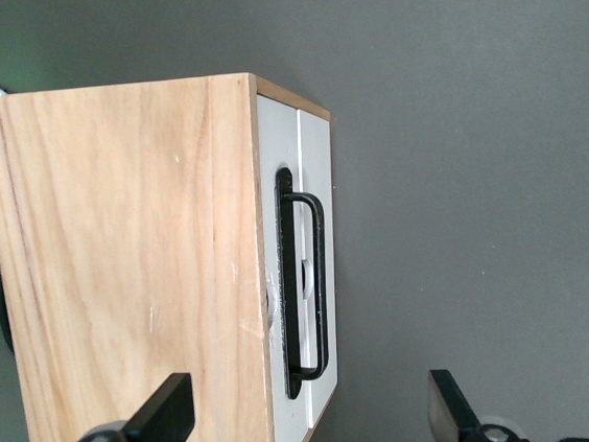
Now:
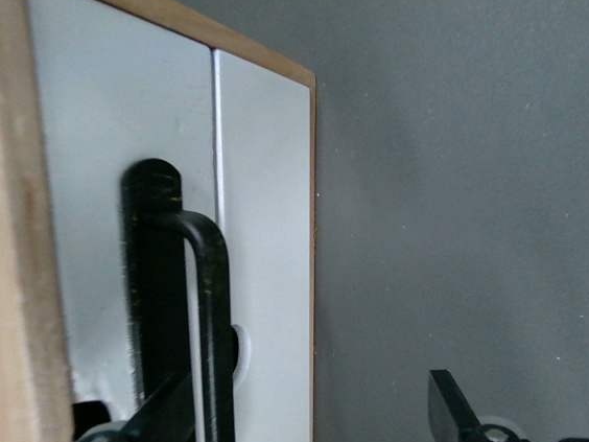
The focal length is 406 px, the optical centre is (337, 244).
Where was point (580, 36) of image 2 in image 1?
[481, 93]
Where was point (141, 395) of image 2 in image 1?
[282, 285]
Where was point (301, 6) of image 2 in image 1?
[318, 70]
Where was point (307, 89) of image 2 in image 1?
[328, 122]
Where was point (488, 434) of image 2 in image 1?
on the gripper
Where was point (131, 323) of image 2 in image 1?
[278, 247]
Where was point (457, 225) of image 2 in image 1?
[422, 200]
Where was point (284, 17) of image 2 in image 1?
[307, 76]
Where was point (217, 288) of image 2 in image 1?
[322, 227]
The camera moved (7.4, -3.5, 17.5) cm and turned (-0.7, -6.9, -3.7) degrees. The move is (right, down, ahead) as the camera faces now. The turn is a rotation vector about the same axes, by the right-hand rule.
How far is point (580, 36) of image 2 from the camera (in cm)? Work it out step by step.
Match in image 1: (481, 93)
Lens distortion: small
With the camera's turn undone = (481, 93) rotated by (0.7, 6.9, 3.7) degrees = (550, 91)
Shift in y = 91 - 36 = 55 px
Pixels from centre = 91 - 244 = -153 px
Depth = (focal length * move down - pixels from centre * move ahead) / shift = (406 * (-3.5) - (-153) * 17.5) / 55 = (-1421 - (-2677.5)) / 55 = 1256.5 / 55 = 22.8 cm
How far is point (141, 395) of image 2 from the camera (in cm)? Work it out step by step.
Match in image 1: (282, 285)
Lens distortion: small
With the camera's turn undone = (282, 285) rotated by (0.7, 6.9, 3.7) degrees = (329, 278)
Shift in x = 329 - 141 = 188 px
Pixels from centre = 329 - 337 = -8 px
Depth = (focal length * move right - pixels from centre * move ahead) / shift = (406 * 7.4 - (-8) * 17.5) / 188 = (3004.4 - (-140)) / 188 = 3144.4 / 188 = 16.7 cm
